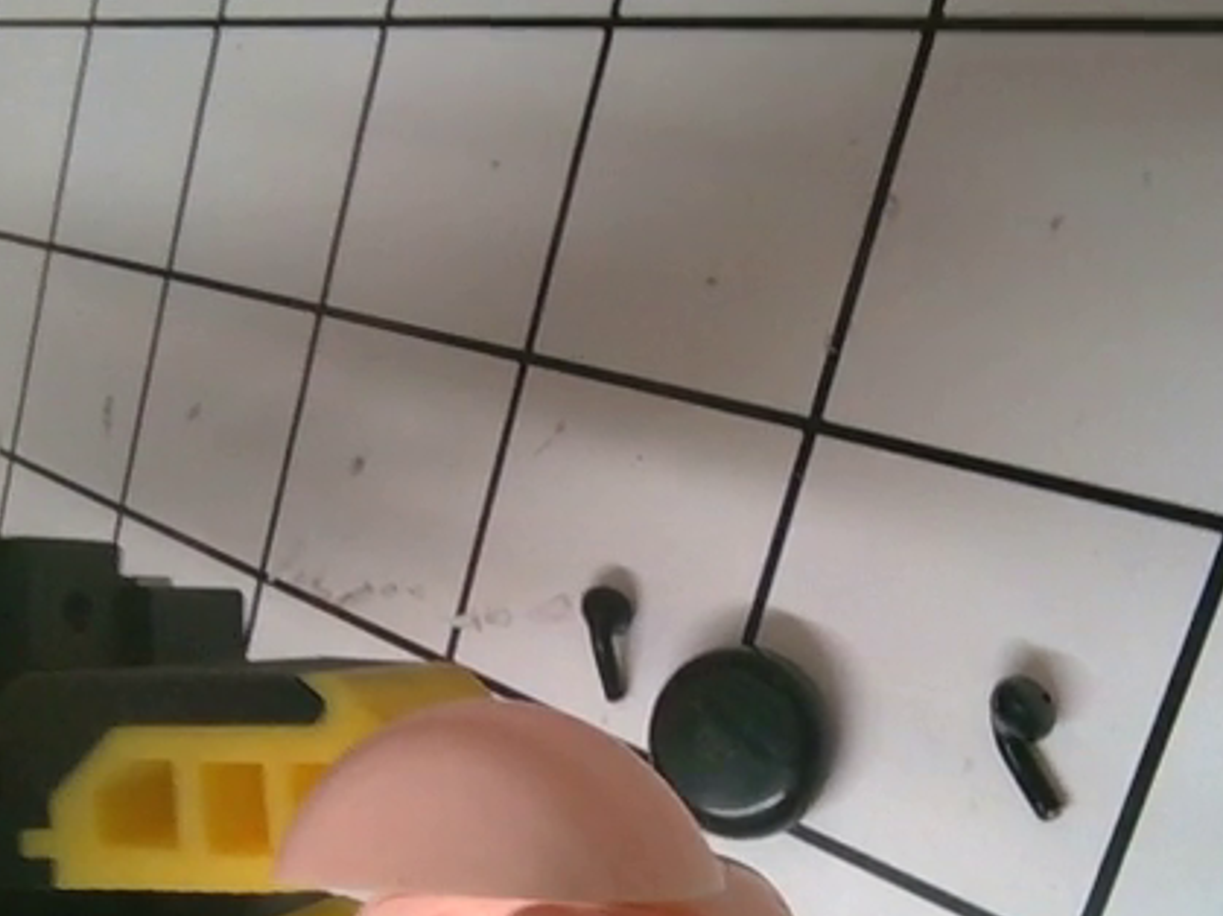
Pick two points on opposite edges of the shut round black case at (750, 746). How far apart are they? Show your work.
Physical span ≈ 4.8 cm
Edge pixels: (682, 665), (804, 810)
Span in the image = √((804 − 682)² + (810 − 665)²) = 189 px
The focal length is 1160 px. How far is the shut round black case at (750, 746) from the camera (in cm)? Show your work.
Distance from the camera = focal length × physical span ÷ span in the image = 1160 × 4.8 ÷ 189 = 29.5 cm
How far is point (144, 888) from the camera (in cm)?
13.5
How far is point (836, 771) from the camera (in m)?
0.291
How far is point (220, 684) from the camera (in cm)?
13.3
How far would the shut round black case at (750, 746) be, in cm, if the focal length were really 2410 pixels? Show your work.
Distance from the camera = focal length × physical span ÷ span in the image = 2410 × 4.8 ÷ 189 = 61.2 cm
